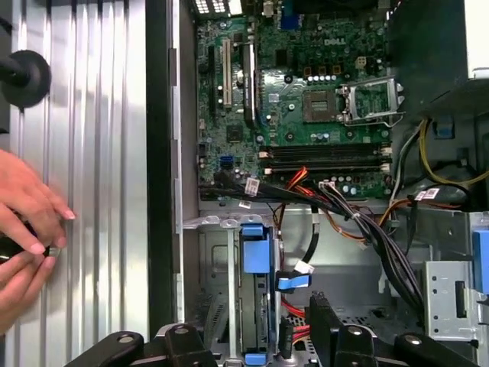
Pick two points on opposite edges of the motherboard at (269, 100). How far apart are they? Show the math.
True size: about 24.0 cm
Edge pixels: (198, 100), (389, 100)
Size in the image = 389 - 198 = 191 px
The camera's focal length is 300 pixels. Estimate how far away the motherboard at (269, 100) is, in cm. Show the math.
Depth = focal length * true size / size in the image = 300 * 24.0 / 191 = 37.7 cm
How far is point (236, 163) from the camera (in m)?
0.391
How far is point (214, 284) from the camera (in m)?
0.403
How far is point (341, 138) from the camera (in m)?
0.382
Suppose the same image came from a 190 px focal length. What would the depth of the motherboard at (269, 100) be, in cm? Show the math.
Depth = focal length * true size / size in the image = 190 * 24.0 / 191 = 23.9 cm
